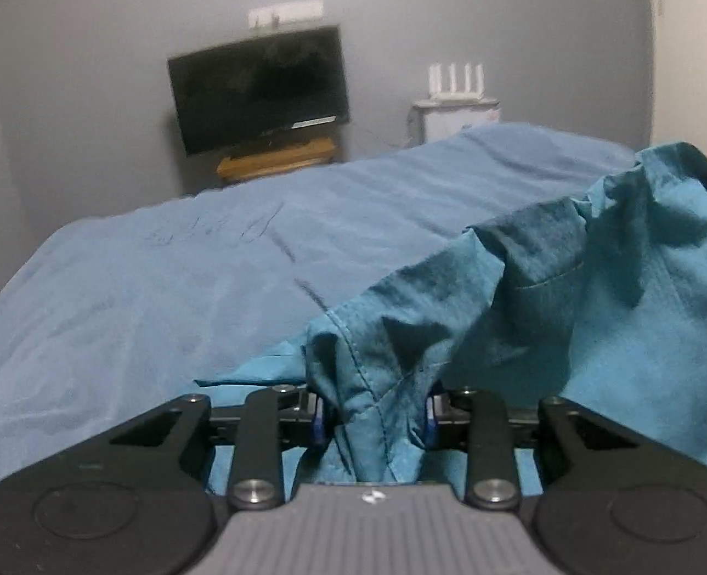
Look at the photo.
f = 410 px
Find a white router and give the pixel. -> (456, 96)
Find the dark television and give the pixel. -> (258, 88)
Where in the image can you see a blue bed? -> (198, 264)
